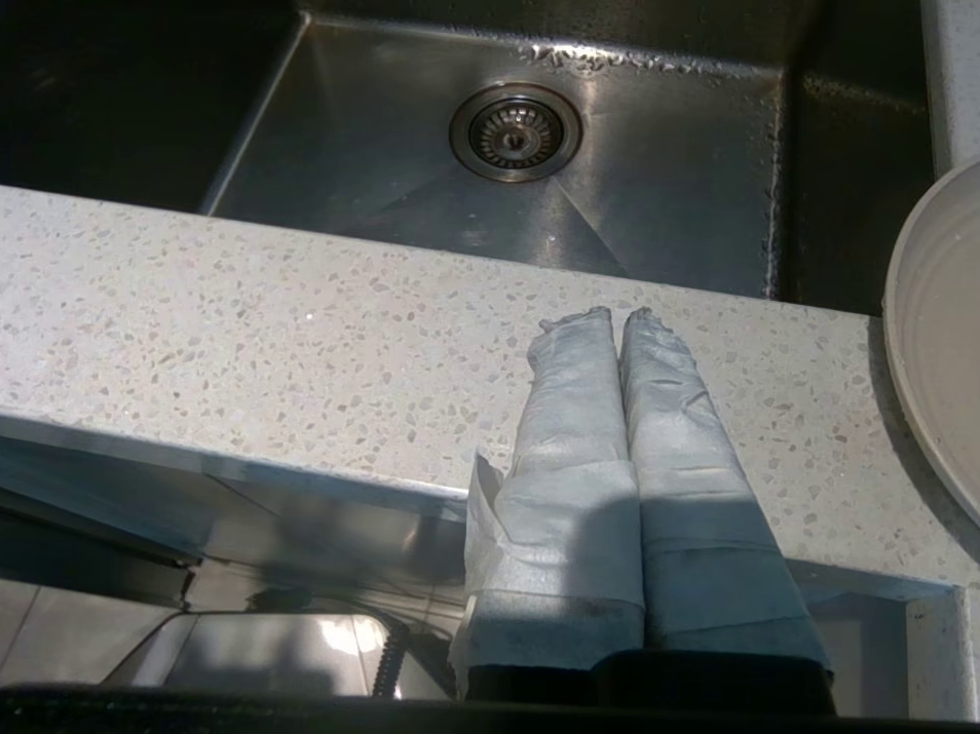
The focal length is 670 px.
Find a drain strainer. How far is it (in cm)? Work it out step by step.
Pixel: (517, 129)
Opposite edges: (450, 132), (579, 132)
Size in pixels = 579 - 450 = 129 px
Real size: about 11.7 cm
Distance = focal length * real size / size in pixels = 670 * 11.7 / 129 = 60.8 cm
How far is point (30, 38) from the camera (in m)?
0.39
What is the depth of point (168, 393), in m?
0.25
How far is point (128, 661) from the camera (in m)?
0.78
